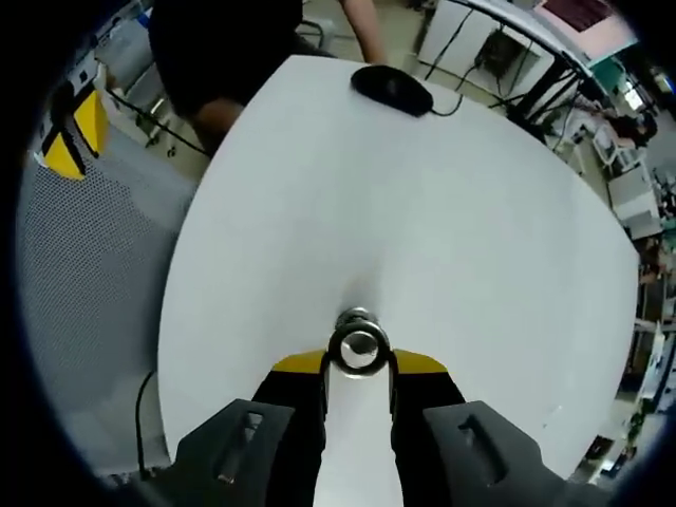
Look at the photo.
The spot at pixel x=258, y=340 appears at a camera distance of 19cm.
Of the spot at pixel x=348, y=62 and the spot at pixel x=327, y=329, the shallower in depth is the spot at pixel x=327, y=329.
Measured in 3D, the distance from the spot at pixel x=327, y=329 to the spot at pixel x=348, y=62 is 38cm.
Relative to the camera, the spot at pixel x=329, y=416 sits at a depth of 18cm.
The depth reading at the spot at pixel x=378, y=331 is 13cm.
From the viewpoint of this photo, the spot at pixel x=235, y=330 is 19cm away.
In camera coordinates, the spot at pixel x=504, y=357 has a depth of 20cm.
